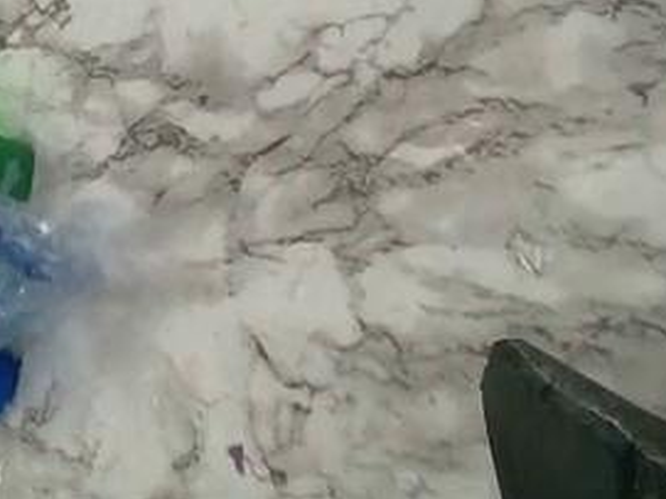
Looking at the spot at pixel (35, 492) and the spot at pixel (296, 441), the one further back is the spot at pixel (35, 492).
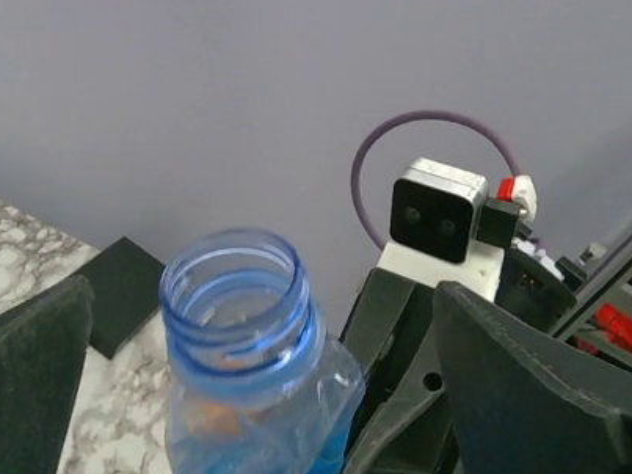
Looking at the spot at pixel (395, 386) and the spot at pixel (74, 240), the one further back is the spot at pixel (74, 240).
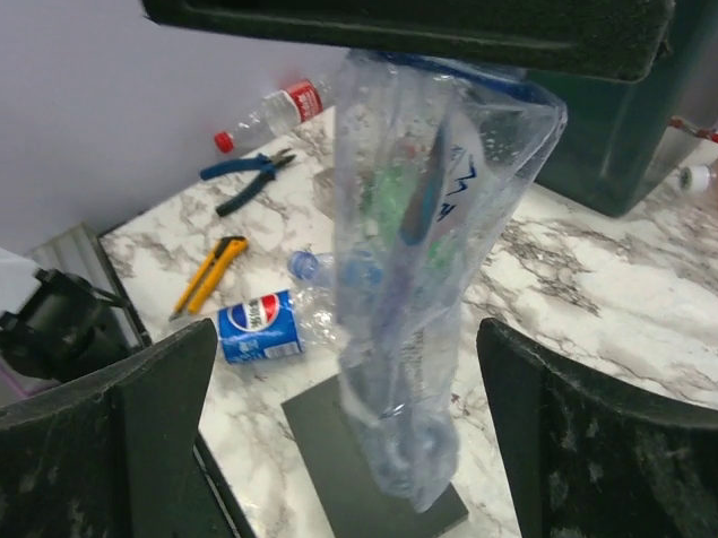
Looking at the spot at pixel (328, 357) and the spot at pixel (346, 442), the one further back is the spot at pixel (328, 357).
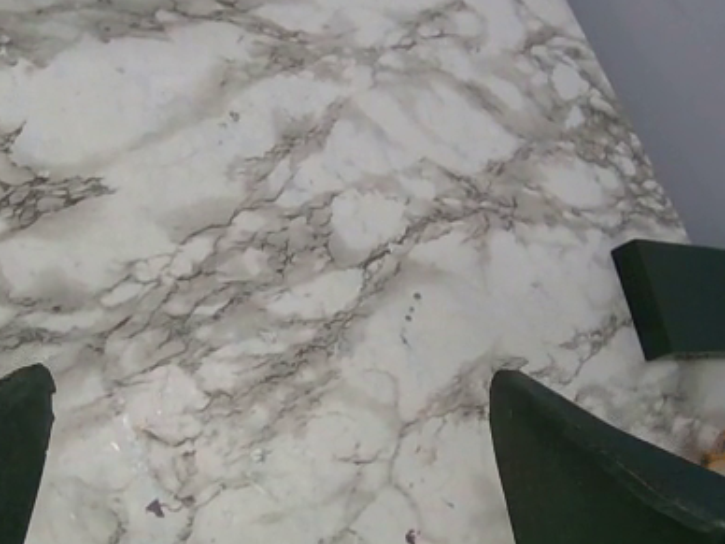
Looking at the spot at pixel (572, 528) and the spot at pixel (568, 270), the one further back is the spot at pixel (568, 270).
